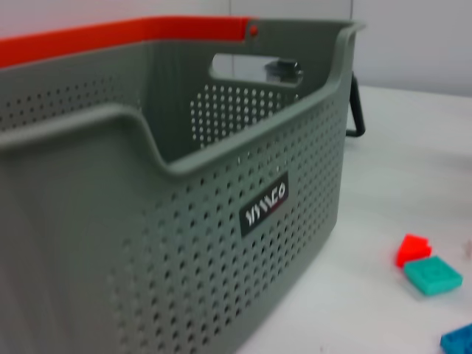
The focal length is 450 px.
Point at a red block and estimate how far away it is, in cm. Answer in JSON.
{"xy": [412, 250], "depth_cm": 38.5}
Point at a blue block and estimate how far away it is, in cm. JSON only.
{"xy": [457, 341], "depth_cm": 29.6}
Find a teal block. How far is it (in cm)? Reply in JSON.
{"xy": [434, 275], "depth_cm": 35.9}
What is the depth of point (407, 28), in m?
0.90
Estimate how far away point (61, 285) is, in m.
0.18
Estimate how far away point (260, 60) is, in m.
0.72
